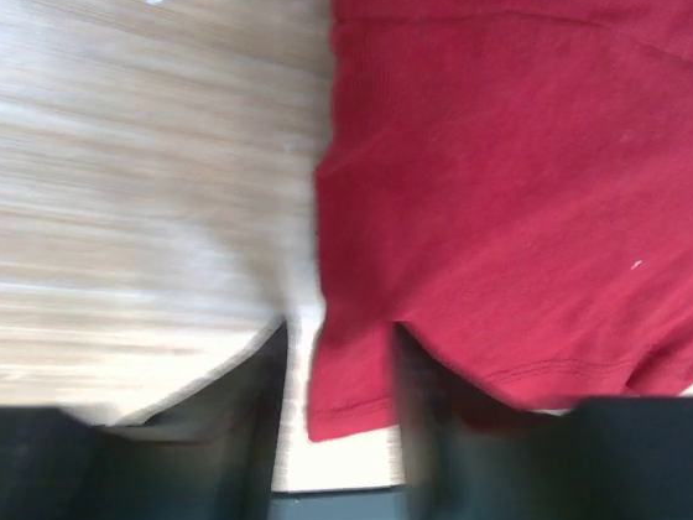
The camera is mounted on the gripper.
[request] Which has the larger distance to the camera, the red cloth at (514, 159) or the point at (309, 290)?
[reply] the point at (309, 290)
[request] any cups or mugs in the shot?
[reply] no
[request] Going by depth from the camera, is the point at (302, 343) the nearer one relative to the point at (620, 37)?
[reply] no
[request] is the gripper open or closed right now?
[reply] The gripper is open, with a gap between its fingers.
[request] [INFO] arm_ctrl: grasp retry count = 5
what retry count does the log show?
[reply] The log shows a grasp retry count of 5.
[request] how far is the point at (89, 247) from the red cloth at (514, 159) in real life
[reply] roughly 10.8 cm
[request] how far is the point at (470, 68) from the point at (309, 290) in real life
[reply] roughly 7.4 cm
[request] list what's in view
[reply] red fabric, light wood-grain surface, dark gripper fingers
